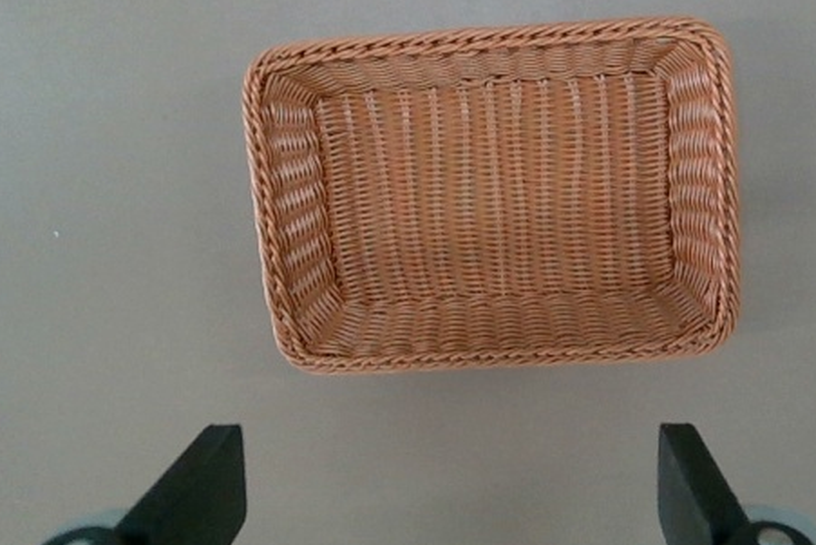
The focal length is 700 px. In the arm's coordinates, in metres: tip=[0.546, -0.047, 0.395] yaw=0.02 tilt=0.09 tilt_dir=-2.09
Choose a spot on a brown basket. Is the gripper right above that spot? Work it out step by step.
Brown basket: pixel (482, 194)
Going straight down, the gripper lands at: (509, 169)
Error right in the picture ≈ -0.021 m
Error up in the picture ≈ -0.020 m
Picture right, in the arm's axes = (cos(yaw), sin(yaw)) = (cos(0.02), sin(0.02)) = (1.000, 0.020)
Picture up, in the arm's axes = (-sin(yaw), cos(yaw)) = (-0.020, 1.000)
Move = error right * picture right + error up * picture up = -0.021 * (1.000, 0.020) + (-0.020) * (-0.020, 1.000) = (-0.021, -0.020) m
New position = tip + move = (0.546, -0.047) + (-0.021, -0.020) = (0.525, -0.067) m
Distance to move = sqrt((-0.021)^2 + (-0.020)^2) = 0.029 m
Lined up (within 0.02 m)? 0.029 >= 0.02, so no
